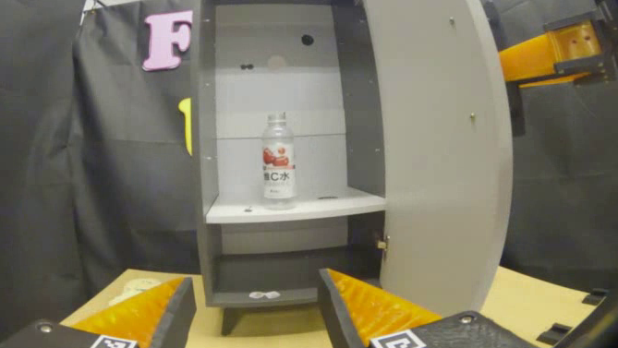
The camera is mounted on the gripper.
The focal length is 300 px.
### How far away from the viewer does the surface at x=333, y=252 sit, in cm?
It's 81 cm away.

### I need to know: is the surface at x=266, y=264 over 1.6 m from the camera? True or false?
False.

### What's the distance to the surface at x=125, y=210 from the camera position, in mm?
994 mm, roughly.

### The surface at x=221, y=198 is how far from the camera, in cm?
Depth: 72 cm.

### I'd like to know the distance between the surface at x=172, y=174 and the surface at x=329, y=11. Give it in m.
0.88 m

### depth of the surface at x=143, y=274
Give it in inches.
The camera is 35 in from the surface at x=143, y=274.

